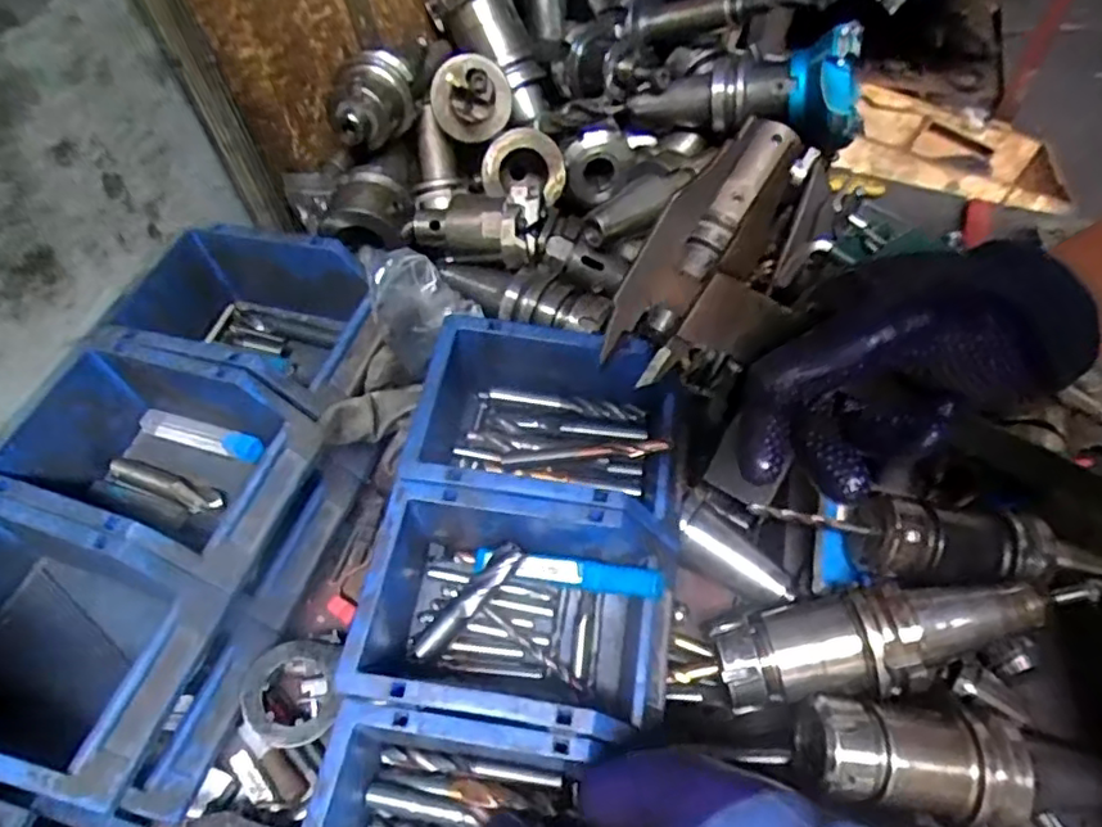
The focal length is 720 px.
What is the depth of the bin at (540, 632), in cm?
36.9
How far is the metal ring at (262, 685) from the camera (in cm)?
41.2
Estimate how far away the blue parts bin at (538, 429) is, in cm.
41.6
